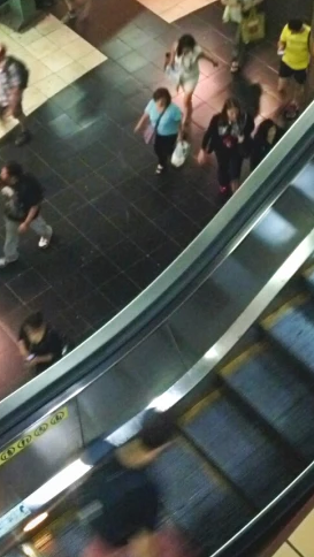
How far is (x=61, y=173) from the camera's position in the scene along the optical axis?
8.39 m

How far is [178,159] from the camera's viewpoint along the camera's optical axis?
820cm

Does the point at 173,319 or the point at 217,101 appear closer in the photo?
the point at 173,319

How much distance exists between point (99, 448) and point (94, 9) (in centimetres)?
599

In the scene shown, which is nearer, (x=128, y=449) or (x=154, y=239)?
(x=128, y=449)

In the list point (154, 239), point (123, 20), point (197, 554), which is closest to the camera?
point (197, 554)

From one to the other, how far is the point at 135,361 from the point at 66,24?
5559 millimetres

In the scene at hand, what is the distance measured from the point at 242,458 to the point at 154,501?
538 mm

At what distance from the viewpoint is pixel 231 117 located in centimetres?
721

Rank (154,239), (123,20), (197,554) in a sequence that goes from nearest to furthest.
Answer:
(197,554), (154,239), (123,20)

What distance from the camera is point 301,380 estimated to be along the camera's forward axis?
5.25m

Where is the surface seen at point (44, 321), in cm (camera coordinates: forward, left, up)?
(710, 86, -33)

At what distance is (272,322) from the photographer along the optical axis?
17.7 ft

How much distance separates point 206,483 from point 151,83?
194 inches

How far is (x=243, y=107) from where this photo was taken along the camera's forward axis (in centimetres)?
877

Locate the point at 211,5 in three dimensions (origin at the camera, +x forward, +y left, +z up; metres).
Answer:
(9.95, -0.59, 2.98)

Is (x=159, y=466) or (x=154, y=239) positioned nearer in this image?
(x=159, y=466)

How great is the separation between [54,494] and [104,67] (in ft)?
16.9

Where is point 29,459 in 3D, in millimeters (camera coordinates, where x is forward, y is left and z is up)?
(5465, 742, -1046)

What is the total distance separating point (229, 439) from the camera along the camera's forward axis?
5.29 m

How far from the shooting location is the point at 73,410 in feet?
17.6

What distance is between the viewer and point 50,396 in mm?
5162

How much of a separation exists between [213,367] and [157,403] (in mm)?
387
